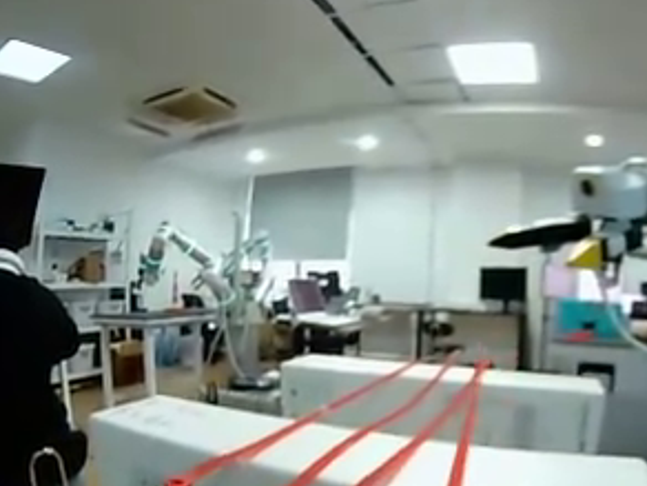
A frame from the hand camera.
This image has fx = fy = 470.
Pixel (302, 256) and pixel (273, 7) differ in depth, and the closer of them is pixel (273, 7).
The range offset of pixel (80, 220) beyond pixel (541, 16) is 2.08 meters.
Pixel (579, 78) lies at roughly 3.10 meters from the camera.
